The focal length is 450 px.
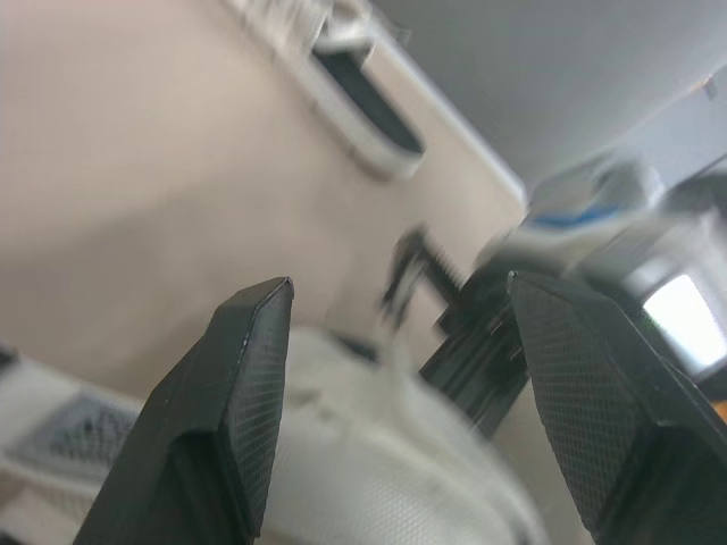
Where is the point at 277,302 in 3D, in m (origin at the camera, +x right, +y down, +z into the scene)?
(-0.017, 0.006, 0.088)

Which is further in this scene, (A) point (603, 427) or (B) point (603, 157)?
(B) point (603, 157)

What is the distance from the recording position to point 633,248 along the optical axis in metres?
0.132

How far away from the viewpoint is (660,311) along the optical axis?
12.0cm

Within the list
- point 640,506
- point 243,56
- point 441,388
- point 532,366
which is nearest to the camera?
point 640,506

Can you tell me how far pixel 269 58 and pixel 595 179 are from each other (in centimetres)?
25.5

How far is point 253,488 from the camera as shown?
0.226 ft

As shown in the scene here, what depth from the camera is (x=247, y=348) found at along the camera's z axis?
6.8 centimetres

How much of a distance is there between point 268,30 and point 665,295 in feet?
1.052

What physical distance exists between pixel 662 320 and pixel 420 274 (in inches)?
4.20

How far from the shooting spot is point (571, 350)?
0.075 meters

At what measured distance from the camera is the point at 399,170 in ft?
1.145

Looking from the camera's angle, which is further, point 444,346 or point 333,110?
point 333,110

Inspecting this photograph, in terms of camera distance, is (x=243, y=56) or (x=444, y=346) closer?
(x=444, y=346)

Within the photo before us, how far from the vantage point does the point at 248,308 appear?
77mm

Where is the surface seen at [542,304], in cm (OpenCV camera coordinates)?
(3.5, 0.6, 8.9)

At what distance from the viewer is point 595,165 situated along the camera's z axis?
0.225 m

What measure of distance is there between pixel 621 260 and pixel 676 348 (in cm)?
2.8

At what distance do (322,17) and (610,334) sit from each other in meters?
0.324

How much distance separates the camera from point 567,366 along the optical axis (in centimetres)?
7.7

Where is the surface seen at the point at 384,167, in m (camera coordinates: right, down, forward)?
(0.015, -0.080, 0.343)

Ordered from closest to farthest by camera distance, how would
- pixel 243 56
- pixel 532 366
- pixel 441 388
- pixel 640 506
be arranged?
pixel 640 506 < pixel 532 366 < pixel 441 388 < pixel 243 56

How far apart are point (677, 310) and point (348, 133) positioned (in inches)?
10.29
